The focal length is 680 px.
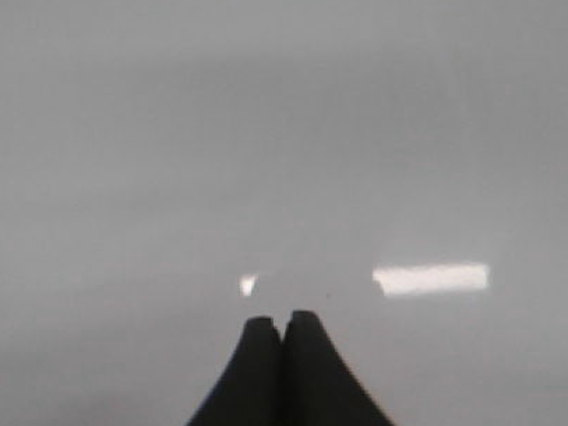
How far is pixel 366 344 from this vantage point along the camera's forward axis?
175mm

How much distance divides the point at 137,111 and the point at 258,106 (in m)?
0.032

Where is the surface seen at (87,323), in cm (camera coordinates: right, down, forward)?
(-5.1, 2.8, 17.9)

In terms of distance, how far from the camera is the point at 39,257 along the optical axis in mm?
179

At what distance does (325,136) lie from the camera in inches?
6.92

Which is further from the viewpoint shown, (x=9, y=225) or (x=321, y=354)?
(x=9, y=225)

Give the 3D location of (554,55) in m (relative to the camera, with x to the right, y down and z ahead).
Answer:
(0.069, -0.040, 0.172)

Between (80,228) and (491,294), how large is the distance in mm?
107

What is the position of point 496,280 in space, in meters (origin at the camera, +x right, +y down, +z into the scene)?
(0.054, 0.017, 0.174)

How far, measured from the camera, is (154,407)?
7.00 inches

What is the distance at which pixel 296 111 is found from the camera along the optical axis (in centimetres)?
17.6

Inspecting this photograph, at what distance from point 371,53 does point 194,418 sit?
0.117 meters

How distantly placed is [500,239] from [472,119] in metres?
0.031

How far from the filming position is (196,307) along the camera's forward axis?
17.8 centimetres

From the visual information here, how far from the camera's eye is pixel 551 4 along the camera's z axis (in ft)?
0.563

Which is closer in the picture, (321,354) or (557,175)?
(321,354)

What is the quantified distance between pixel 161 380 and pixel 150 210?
44 mm

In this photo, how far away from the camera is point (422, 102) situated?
17.4cm

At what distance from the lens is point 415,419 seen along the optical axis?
0.568ft

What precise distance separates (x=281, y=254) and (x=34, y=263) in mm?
64

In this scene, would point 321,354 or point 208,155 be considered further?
point 208,155
